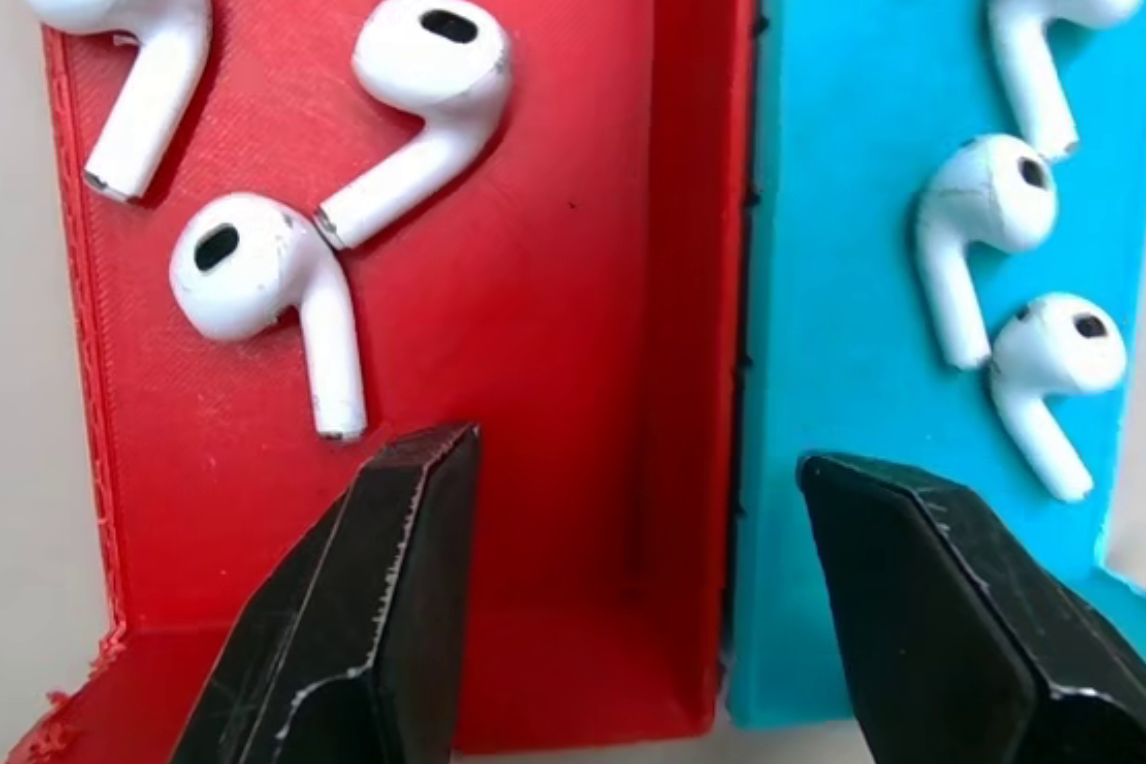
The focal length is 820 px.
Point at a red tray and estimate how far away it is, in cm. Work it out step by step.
Location: (550, 304)
Endpoints: (81, 346), (731, 379)
Apparent size = sqrt((731 - 81)**2 + (379 - 346)**2) = 651 px
Physical size ~ 8.3 cm
Distance = focal length * physical size / apparent size = 820 * 8.3 / 651 = 10.5 cm
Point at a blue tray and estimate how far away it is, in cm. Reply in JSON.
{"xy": [876, 71], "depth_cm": 11.1}
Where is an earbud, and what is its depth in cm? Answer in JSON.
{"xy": [252, 259], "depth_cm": 9.4}
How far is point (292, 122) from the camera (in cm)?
10.4
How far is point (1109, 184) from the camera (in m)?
0.122
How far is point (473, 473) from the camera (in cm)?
10.1
